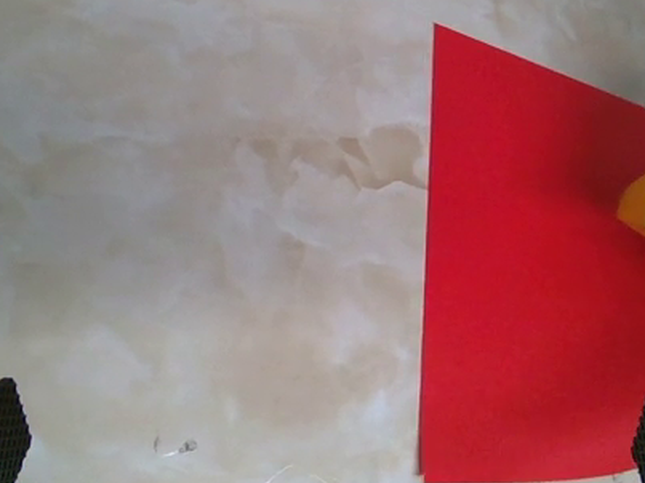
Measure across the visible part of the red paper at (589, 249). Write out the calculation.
Real size ≈ 18.6 cm
Edges: (589, 87), (589, 475)
Apparent size = 475 - 87 = 388 px
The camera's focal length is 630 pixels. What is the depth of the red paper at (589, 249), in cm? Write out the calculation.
Distance = focal length × real size / apparent size = 630 × 18.6 / 388 = 30.2 cm
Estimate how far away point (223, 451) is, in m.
0.198
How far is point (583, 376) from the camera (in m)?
0.280
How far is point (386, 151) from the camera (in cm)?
25.4
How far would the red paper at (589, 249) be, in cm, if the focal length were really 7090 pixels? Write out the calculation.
Distance = focal length × real size / apparent size = 7090 × 18.6 / 388 = 339.9 cm
